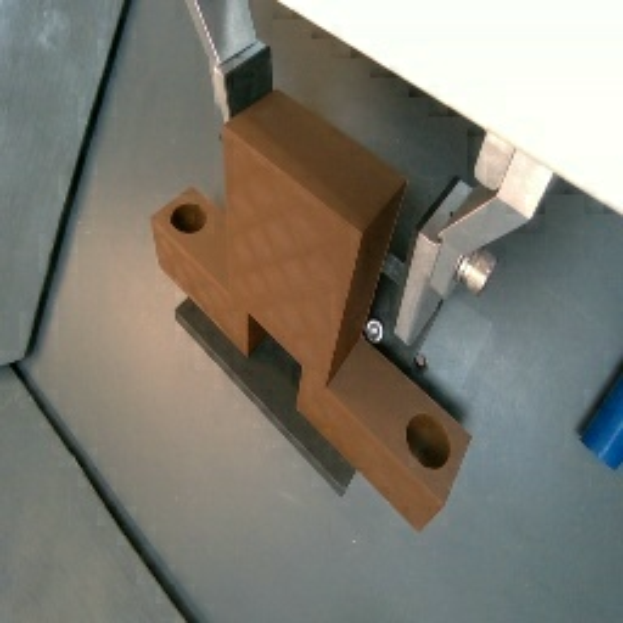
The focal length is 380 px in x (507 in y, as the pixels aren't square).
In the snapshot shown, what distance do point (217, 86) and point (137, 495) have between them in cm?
24.2

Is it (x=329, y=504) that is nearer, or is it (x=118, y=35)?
(x=329, y=504)

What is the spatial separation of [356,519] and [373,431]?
7.5 centimetres

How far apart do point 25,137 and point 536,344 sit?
34.5 centimetres

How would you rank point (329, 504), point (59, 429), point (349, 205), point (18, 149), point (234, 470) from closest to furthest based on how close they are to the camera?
1. point (349, 205)
2. point (329, 504)
3. point (234, 470)
4. point (18, 149)
5. point (59, 429)

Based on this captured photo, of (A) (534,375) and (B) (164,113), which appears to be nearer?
(A) (534,375)

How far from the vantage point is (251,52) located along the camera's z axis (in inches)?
5.43

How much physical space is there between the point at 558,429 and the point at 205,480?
209 mm

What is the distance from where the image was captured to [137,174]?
274 mm

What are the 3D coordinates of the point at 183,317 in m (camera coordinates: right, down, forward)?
(-0.068, 0.003, 0.214)

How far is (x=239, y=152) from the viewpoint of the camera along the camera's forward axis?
133mm

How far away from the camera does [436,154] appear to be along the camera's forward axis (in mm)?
194

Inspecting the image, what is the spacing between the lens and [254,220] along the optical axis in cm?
14.6

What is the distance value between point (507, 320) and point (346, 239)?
0.108m

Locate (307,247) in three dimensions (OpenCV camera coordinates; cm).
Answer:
(0.1, -1.7, 13.3)

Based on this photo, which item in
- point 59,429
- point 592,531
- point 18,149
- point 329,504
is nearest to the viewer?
point 592,531

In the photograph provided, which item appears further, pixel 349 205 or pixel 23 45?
pixel 23 45

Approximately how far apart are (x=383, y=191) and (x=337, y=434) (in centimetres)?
9.2

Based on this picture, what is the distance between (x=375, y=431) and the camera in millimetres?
162

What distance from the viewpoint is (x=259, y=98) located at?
5.79 inches

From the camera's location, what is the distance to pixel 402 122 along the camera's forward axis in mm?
200

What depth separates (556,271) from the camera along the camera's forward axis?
17.5 centimetres

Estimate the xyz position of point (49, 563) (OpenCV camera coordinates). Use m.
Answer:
(-0.182, 0.136, 0.269)
